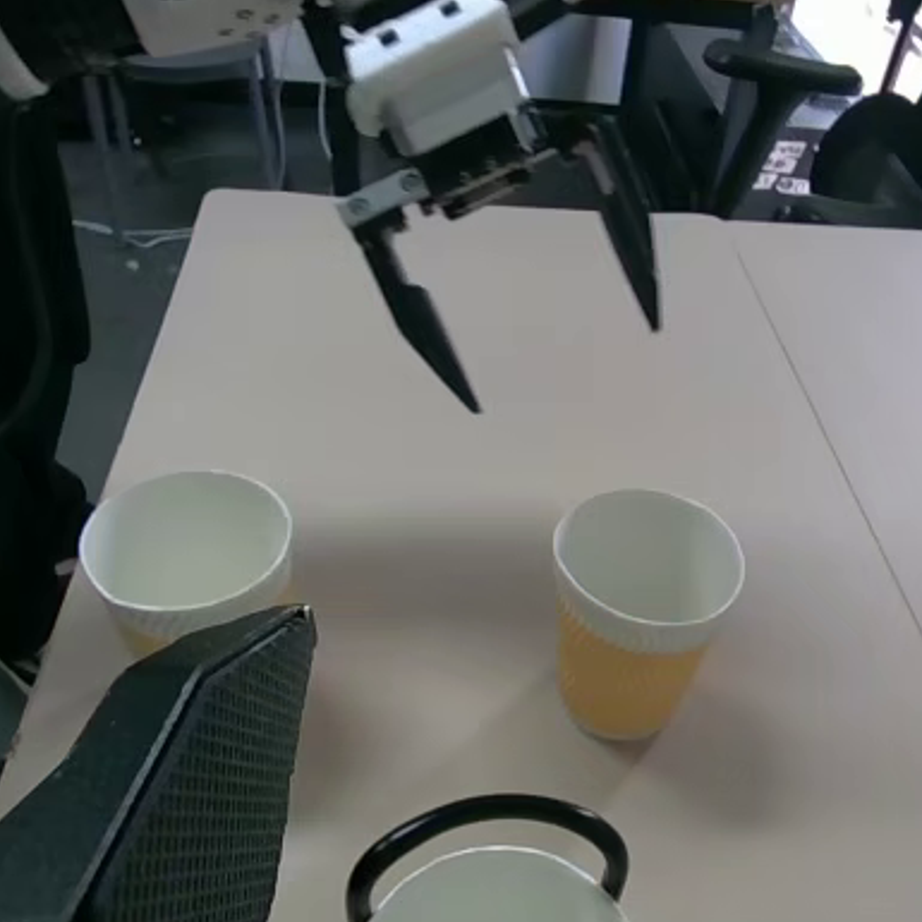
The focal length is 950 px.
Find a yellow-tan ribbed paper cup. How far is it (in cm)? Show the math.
Location: (647, 561)
Edges: (645, 491), (657, 730)
Size in pixels = sqrt((657 - 645)**2 + (730 - 491)**2) = 239 px
True size ~ 9.7 cm
Distance = focal length * true size / size in pixels = 950 * 9.7 / 239 = 38.6 cm
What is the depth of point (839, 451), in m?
0.56
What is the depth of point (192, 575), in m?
0.38
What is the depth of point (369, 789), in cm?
36.5
